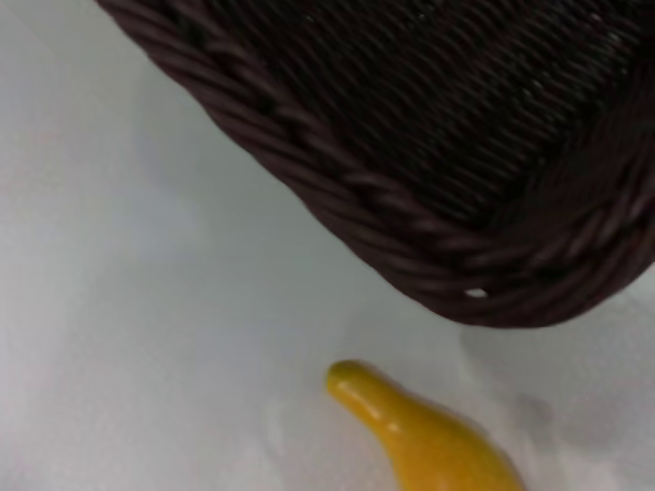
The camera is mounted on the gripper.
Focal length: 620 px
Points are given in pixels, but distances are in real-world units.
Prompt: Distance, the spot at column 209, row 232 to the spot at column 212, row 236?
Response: 0.1 inches

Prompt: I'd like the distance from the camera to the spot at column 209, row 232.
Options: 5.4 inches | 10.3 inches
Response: 10.3 inches

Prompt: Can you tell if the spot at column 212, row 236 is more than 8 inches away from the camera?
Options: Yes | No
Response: Yes

